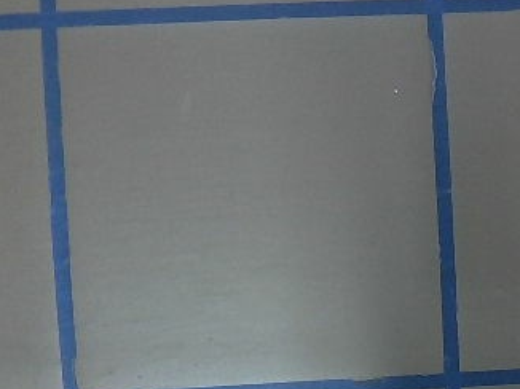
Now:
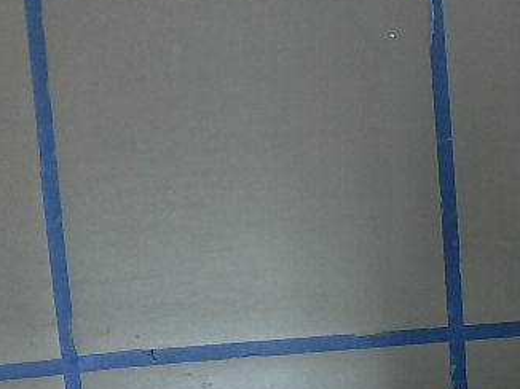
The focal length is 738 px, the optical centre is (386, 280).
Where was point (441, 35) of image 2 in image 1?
[442, 92]
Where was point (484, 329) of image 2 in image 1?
[479, 376]
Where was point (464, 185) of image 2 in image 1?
[463, 236]
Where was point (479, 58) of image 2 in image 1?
[479, 114]
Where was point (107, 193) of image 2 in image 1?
[115, 237]
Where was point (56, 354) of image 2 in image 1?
out of view
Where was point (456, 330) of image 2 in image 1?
[452, 377]
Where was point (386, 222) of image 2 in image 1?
[386, 270]
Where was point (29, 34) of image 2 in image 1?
[44, 82]
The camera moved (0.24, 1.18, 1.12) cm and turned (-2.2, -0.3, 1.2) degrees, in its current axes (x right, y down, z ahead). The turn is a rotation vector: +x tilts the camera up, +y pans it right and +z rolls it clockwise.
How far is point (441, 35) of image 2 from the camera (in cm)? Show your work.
Match in image 1: (442, 92)
Lens distortion: small
Without the rotation = (442, 92) rotated by (2.2, 0.3, -1.2) degrees = (442, 60)
Disparity in y = 60 - 35 = 25 px
Pixels from centre = 60 - 280 = -220 px
Depth = (focal length · move down - pixels from centre · move ahead) / disparity = (738 · 1.18 - (-220) · 1.12) / 25 = (870.84 - (-246.4)) / 25 = 1117.24 / 25 = 44.7 cm
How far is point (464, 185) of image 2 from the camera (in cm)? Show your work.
Match in image 1: (463, 236)
Lens distortion: small
Without the rotation = (463, 236) rotated by (2.2, 0.3, -1.2) degrees = (466, 206)
Disparity in y = 206 - 185 = 21 px
Pixels from centre = 206 - 280 = -74 px
Depth = (focal length · move down - pixels from centre · move ahead) / disparity = (738 · 1.18 - (-74) · 1.12) / 21 = (870.84 - (-82.88)) / 21 = 953.72 / 21 = 45.4 cm
